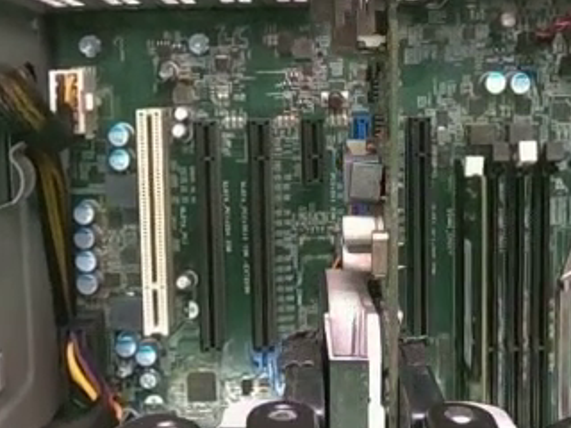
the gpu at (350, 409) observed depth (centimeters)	13
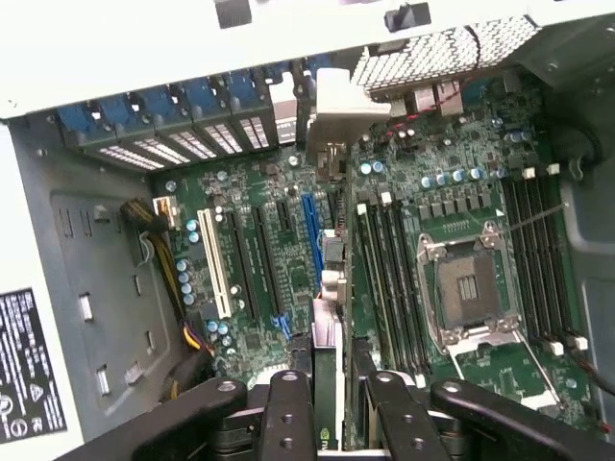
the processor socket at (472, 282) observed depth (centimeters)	31
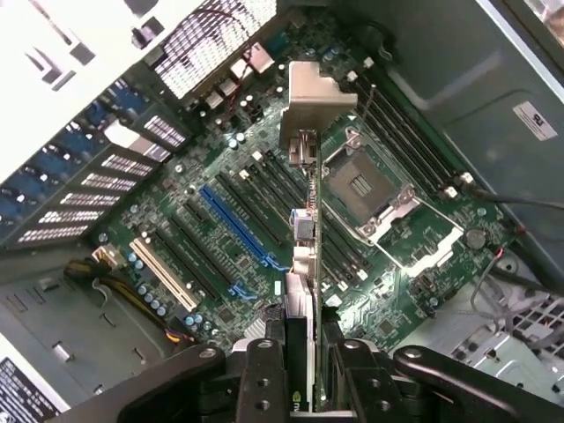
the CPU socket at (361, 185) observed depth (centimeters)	34
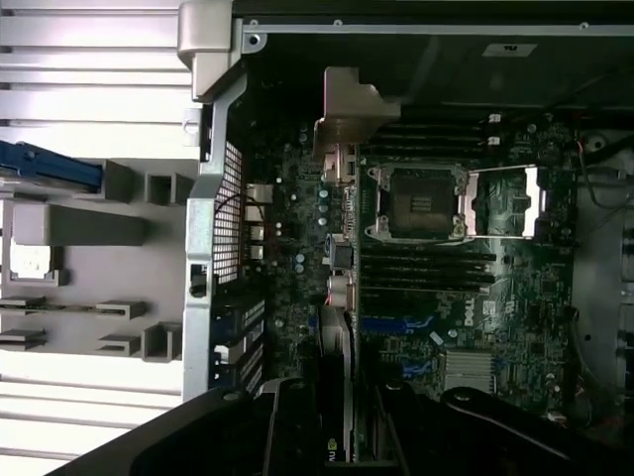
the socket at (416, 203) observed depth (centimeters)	37
